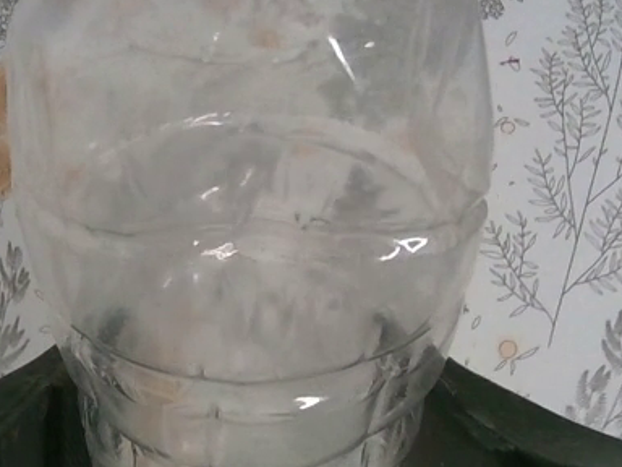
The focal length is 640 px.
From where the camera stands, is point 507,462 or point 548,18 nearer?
point 507,462

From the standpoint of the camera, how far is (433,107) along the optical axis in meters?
0.31

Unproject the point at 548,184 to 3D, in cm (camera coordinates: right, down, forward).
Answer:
(11.1, -2.3, 31.2)

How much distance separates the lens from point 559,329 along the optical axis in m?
0.31

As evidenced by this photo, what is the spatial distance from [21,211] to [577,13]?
0.30 meters

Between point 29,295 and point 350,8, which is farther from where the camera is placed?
point 29,295

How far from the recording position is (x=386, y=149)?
1.010 feet

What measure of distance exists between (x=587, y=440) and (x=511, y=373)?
0.24m

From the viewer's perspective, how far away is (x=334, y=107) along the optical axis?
30.5cm

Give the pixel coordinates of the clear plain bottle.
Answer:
(250, 231)

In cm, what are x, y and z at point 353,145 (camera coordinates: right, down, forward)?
(1.9, -4.1, 30.3)

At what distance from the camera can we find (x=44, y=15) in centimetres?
32.6

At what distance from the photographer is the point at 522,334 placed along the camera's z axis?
312mm

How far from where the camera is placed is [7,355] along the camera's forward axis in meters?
0.34

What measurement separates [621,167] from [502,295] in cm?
8.0

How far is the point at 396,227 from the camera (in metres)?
0.31

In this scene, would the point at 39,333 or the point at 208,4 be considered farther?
the point at 39,333

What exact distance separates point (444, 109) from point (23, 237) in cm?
23.2
